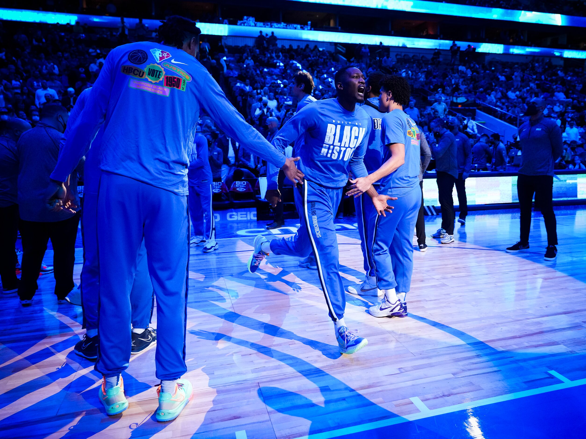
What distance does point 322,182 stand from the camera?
278 cm

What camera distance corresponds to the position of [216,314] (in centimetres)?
336

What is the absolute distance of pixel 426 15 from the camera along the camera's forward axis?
94.8 ft

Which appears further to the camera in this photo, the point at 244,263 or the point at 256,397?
the point at 244,263

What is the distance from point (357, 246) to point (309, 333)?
2.96 m

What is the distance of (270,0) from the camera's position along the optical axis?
80.7ft

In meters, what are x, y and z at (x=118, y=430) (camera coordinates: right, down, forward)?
(-0.84, 1.02, 1.95)

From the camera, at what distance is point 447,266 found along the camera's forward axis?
15.3 feet

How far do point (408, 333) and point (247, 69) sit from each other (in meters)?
16.0

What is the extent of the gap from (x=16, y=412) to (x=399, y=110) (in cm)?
316

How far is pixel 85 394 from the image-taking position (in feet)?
7.46

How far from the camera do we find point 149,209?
1.90 m

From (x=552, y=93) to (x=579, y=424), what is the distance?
25.7m

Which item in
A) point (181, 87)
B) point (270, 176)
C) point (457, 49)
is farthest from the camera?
point (457, 49)

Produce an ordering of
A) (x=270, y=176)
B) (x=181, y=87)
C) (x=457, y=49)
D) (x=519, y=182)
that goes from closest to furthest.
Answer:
(x=181, y=87) → (x=270, y=176) → (x=519, y=182) → (x=457, y=49)

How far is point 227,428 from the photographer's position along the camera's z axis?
1934mm

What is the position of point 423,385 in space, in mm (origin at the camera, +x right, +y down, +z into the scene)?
(744, 949, 2261)

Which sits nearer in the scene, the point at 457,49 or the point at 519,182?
the point at 519,182

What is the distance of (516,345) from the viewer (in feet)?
8.86

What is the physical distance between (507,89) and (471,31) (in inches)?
474

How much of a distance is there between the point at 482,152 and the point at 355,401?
922cm

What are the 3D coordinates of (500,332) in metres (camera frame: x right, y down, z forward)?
(1.54, 0.84, 2.91)
